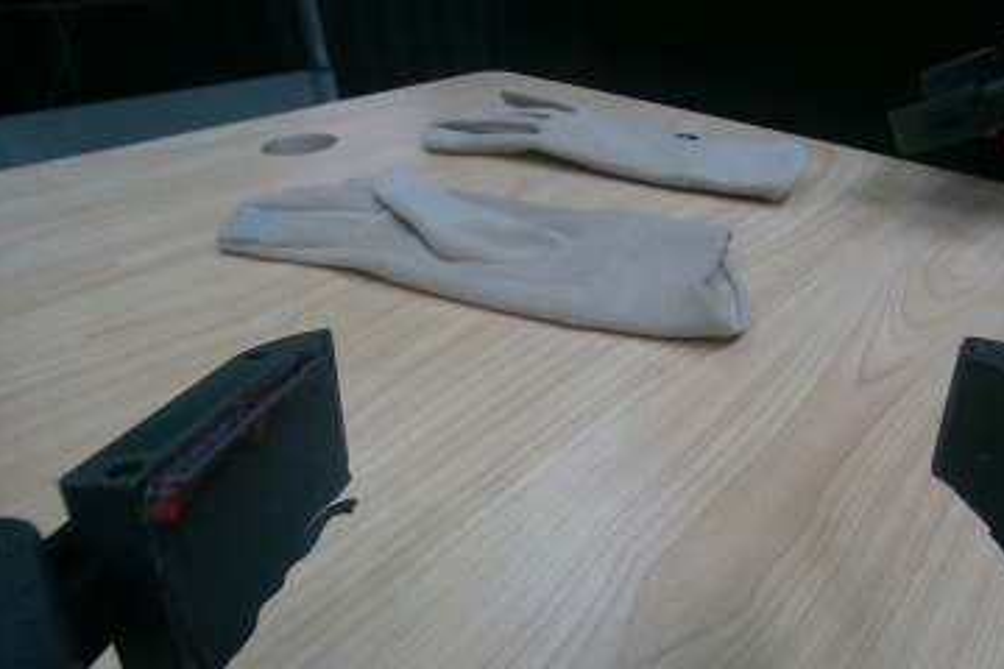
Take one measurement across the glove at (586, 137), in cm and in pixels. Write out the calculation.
Actual span ≈ 23.1 cm
Edge pixels: (447, 117), (800, 169)
Apparent span = √((800 − 447)² + (169 − 117)²) = 357 px
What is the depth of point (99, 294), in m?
0.252
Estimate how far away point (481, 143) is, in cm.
38.9
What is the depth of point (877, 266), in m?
0.272
